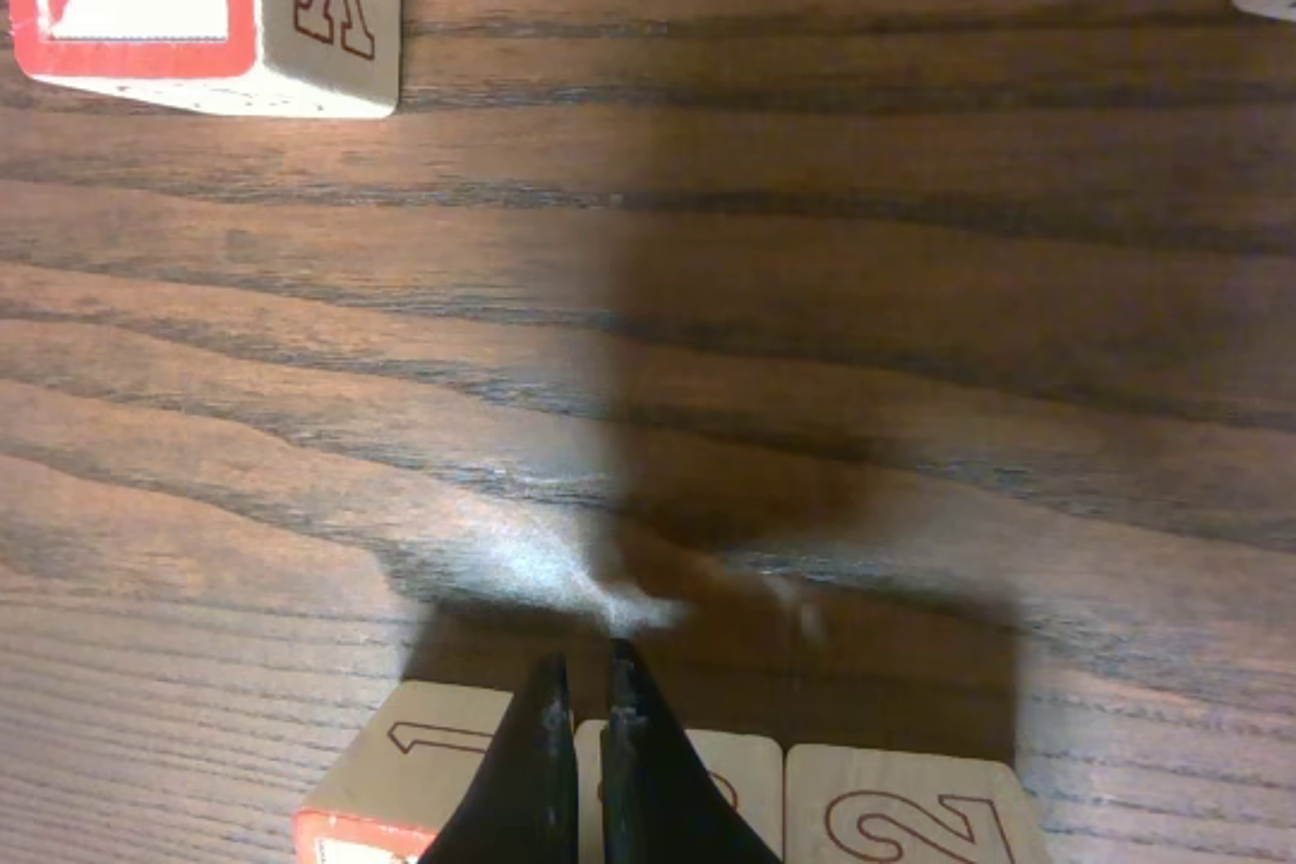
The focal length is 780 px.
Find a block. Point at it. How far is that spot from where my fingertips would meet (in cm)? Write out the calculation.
Where the fingertips would meet: at (561, 714), depth ≈ 9.5 cm
Block: at (253, 58), depth ≈ 7.5 cm
Ahead = object depth - fingertip depth = 7.5 - 9.5 = -2.0 cm
Right of the fingertips ≈ -3.0 cm
Down from the fingertips ≈ -7.1 cm
Straight-line distance = sqrt(ahead^2 + right^2 + down^2) = sqrt((-2.0)^2 + (-3.0)^2 + (-7.1)^2) = 8.0 cm
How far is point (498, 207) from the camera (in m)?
0.102
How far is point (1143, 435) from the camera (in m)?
0.088
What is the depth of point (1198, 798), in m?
0.096
